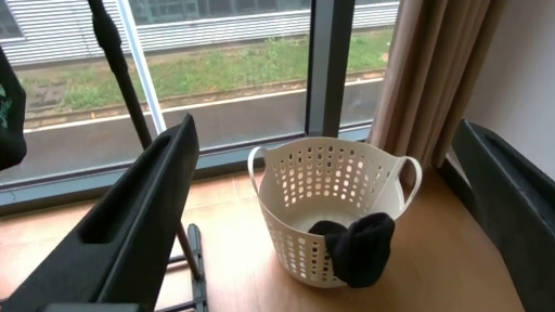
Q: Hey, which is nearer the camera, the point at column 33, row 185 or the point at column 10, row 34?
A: The point at column 10, row 34 is closer.
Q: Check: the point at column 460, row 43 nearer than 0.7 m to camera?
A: No
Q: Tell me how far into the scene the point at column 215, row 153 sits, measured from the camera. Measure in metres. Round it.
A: That's 1.5 m.
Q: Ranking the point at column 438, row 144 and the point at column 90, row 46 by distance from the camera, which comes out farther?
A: The more distant is the point at column 438, row 144.
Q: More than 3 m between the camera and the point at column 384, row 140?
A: No
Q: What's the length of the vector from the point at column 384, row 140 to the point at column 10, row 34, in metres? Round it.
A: My estimate is 1.2 m.
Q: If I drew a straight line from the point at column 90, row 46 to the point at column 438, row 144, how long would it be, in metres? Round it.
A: Best guess: 1.2 m.
